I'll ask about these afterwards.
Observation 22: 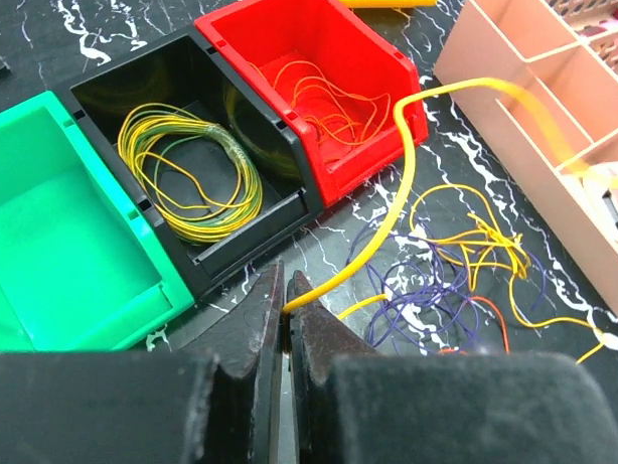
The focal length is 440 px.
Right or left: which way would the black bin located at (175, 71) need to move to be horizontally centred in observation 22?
Right
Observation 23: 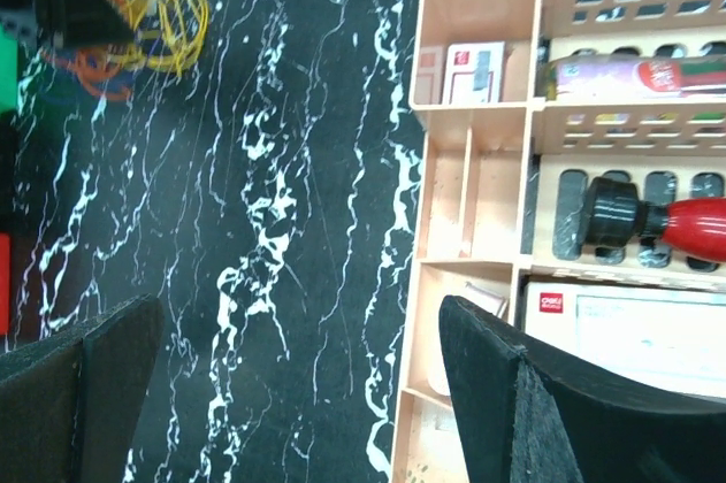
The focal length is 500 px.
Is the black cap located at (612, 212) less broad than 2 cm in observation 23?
No
